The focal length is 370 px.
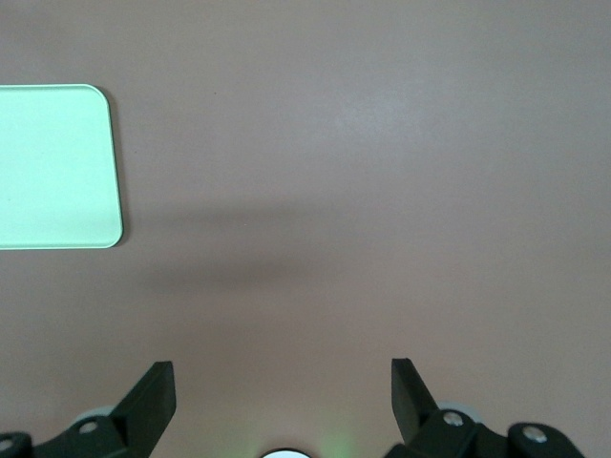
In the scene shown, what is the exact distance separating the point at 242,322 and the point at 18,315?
0.413m

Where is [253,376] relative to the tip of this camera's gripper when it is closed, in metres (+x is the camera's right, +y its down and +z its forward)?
(-0.091, 0.212, 0.521)

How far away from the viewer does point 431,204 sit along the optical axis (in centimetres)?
60.8

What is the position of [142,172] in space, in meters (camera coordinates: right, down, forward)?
(-0.274, -0.097, 0.609)

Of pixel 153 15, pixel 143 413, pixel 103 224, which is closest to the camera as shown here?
pixel 143 413

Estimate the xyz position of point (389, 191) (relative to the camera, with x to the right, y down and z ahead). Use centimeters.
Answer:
(13.3, -6.4, 60.6)

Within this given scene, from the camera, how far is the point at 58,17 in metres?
0.562

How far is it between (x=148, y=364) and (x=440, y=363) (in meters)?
0.540

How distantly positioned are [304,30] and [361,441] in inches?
28.96

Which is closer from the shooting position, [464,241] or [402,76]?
[402,76]

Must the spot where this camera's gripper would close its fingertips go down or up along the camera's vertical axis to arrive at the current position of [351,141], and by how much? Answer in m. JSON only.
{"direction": "up", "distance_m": 0.202}

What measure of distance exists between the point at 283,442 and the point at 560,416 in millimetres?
527

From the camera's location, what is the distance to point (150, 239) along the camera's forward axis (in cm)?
63.3

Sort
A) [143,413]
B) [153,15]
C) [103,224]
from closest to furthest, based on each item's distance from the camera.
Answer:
1. [143,413]
2. [153,15]
3. [103,224]

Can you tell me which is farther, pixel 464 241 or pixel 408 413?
pixel 464 241

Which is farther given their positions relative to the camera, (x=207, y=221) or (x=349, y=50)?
(x=207, y=221)

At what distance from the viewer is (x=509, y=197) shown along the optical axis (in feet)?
1.977

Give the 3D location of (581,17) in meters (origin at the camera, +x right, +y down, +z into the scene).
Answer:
(0.405, -0.315, 0.543)

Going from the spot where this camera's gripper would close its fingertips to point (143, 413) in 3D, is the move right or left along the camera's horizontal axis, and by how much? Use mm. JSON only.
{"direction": "left", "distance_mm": 43}

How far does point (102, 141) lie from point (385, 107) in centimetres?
45.9

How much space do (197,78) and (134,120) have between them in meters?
0.124

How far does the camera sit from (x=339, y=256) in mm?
631

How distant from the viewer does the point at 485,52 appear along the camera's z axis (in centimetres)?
55.7

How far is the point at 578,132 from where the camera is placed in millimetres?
578

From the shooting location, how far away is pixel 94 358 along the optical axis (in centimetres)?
68.6

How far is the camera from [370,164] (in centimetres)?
59.7

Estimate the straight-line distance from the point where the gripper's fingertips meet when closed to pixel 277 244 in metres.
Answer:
0.469
